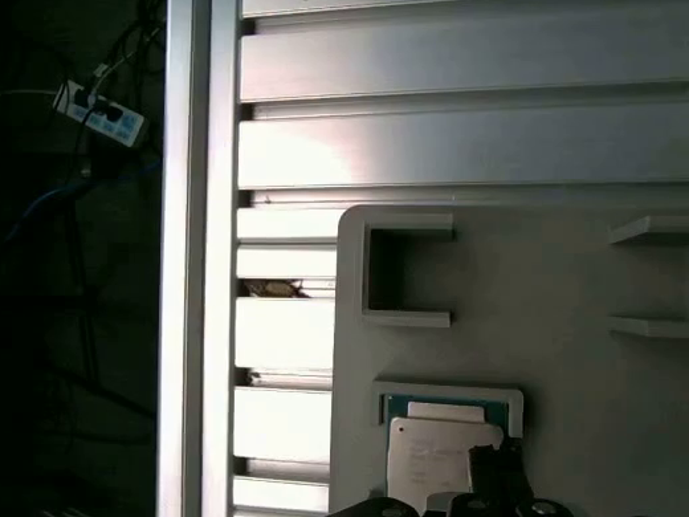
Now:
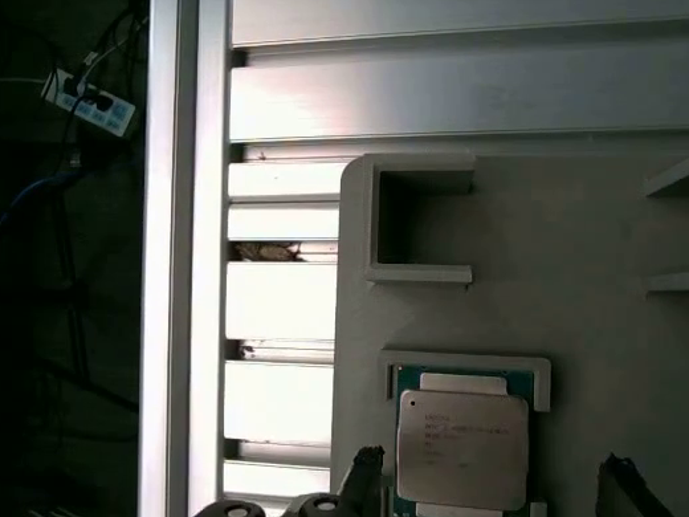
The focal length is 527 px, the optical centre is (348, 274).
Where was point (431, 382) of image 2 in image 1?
[417, 410]
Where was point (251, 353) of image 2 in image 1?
[258, 379]
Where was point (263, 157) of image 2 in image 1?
[268, 200]
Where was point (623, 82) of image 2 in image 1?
[591, 141]
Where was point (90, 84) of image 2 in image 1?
[101, 95]
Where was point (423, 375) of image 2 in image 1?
[410, 404]
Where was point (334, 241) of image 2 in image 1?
[332, 279]
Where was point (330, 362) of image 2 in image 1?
[329, 389]
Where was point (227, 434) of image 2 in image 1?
[236, 452]
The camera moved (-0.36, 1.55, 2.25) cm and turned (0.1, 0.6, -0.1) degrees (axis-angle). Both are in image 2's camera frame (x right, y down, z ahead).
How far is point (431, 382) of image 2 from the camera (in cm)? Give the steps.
Same point in image 1: (417, 410)
Lens distortion: small
With the camera's turn undone = (417, 410) rotated by (-0.1, -0.6, 0.1) degrees = (411, 411)
Shift in y = 411 - 382 = 29 px
Pixels from centre = 411 - 274 = 137 px
Depth = (focal length * move down - pixels from centre * move ahead) / shift = (527 * 1.55 - 137 * 2.25) / 29 = (816.85 - 308.25) / 29 = 508.6 / 29 = 17.5 cm
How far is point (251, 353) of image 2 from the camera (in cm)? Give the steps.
Same point in image 1: (258, 379)
Lens distortion: small
With the camera's turn undone = (258, 379) rotated by (-0.1, -0.6, 0.1) degrees = (252, 380)
Shift in y = 380 - 353 = 27 px
Pixels from centre = 380 - 274 = 106 px
Depth = (focal length * move down - pixels from centre * move ahead) / shift = (527 * 1.55 - 106 * 2.25) / 27 = (816.85 - 238.5) / 27 = 578.35 / 27 = 21.4 cm
